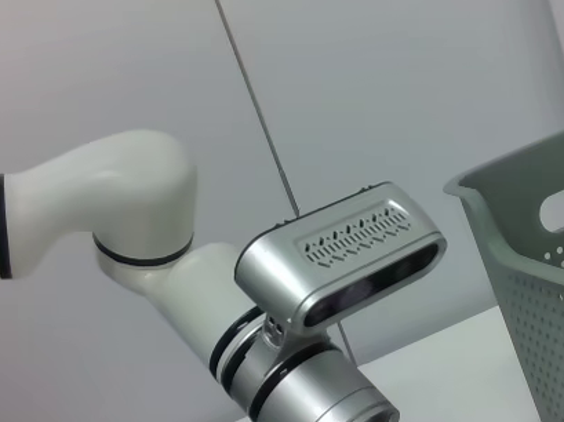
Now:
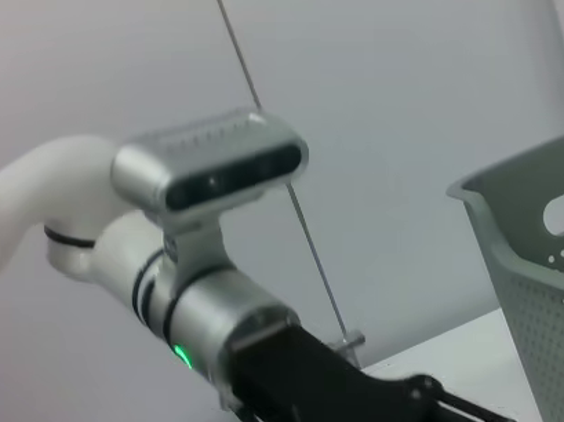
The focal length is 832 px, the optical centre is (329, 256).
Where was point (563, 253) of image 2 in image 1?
[559, 249]
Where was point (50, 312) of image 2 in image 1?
[47, 310]
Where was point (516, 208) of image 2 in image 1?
[513, 205]
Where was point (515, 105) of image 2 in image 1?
[511, 103]
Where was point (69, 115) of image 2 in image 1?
[66, 113]
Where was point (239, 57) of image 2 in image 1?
[236, 55]
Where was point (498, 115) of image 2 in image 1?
[494, 113]
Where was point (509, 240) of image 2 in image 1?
[506, 237]
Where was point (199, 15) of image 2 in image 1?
[196, 13]
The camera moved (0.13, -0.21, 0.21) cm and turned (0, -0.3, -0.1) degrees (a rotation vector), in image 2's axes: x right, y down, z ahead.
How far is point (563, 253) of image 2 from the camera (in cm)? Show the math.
Match in image 1: (559, 249)
Lens distortion: small
Without the rotation = (559, 249) rotated by (0, 0.3, 0.1) degrees = (564, 249)
Disparity in y = 249 − 253 = -4 px, too small to triangulate
Estimated depth ≈ 54.8 cm
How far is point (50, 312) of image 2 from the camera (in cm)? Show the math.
Match in image 1: (47, 310)
Lens distortion: small
Without the rotation = (47, 310) rotated by (0, 0.3, 0.1) degrees = (52, 309)
Disparity in y = 309 − 312 = -3 px, too small to triangulate
Estimated depth ≈ 74.1 cm
